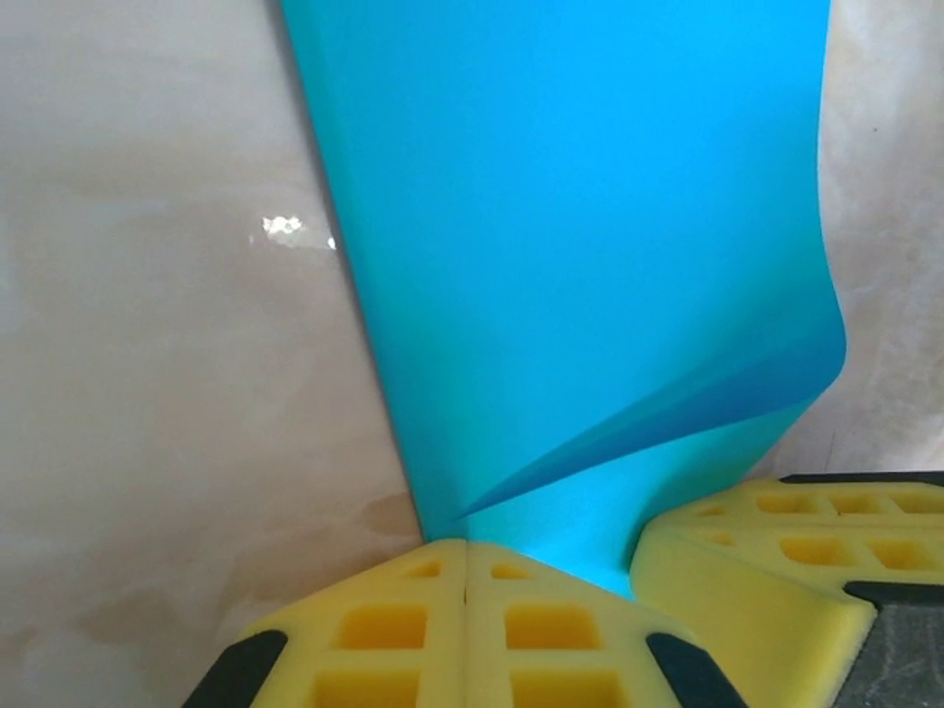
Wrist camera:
In the end effector's own frame, reaching the paper near (590, 221) takes a move of nineteen millimetres right, fifty-two millimetres up and twenty millimetres forward.
